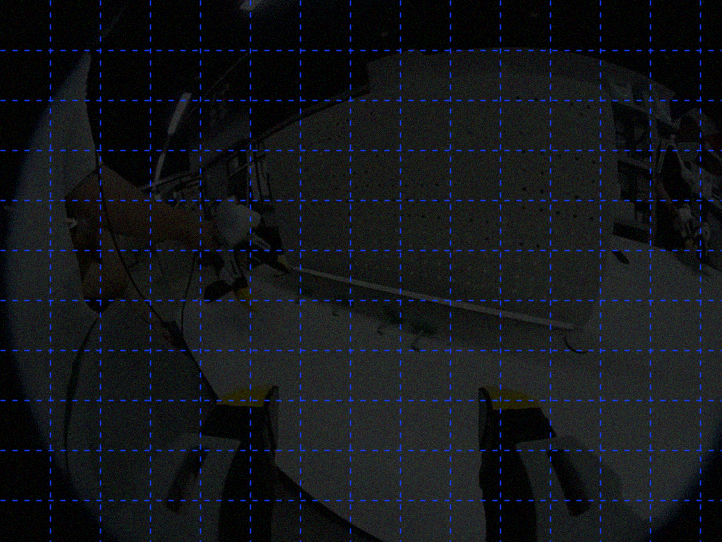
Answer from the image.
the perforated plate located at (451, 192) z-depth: 32 centimeters
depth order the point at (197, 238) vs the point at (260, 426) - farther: the point at (197, 238)
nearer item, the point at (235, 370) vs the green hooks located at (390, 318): the point at (235, 370)
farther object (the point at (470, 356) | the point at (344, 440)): the point at (470, 356)
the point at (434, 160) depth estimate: 31 centimeters
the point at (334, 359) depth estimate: 32 centimeters
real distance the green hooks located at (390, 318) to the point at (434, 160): 26 centimeters
